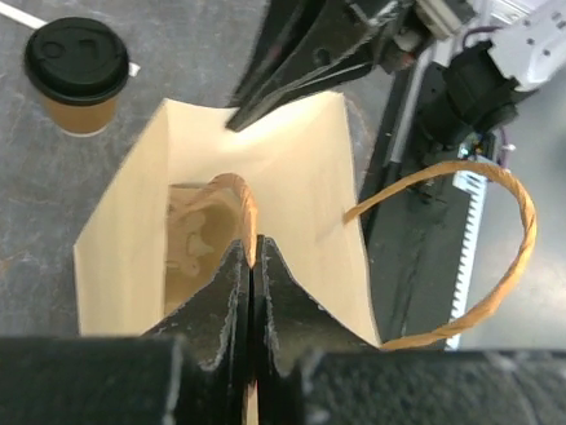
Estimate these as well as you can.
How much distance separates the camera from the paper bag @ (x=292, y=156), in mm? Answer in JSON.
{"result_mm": 304}
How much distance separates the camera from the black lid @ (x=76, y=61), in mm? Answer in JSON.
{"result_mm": 425}
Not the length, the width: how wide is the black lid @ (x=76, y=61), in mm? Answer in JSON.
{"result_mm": 84}
